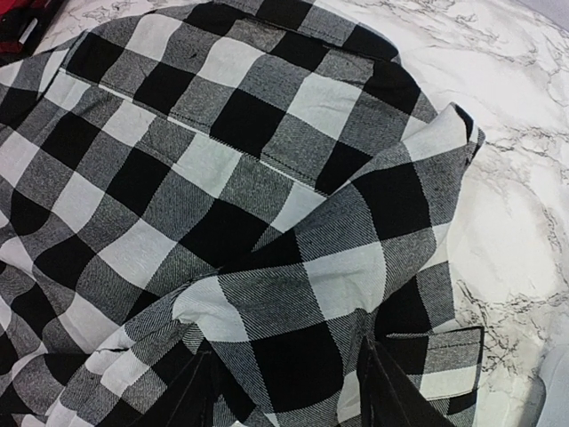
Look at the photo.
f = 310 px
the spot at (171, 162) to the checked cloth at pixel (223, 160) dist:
3.6 centimetres.
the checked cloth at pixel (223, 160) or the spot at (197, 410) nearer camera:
The spot at (197, 410).
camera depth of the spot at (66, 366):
15.2 centimetres.
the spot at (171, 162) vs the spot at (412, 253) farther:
The spot at (171, 162).
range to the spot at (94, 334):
16.4 centimetres.
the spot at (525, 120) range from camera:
19.5 centimetres.
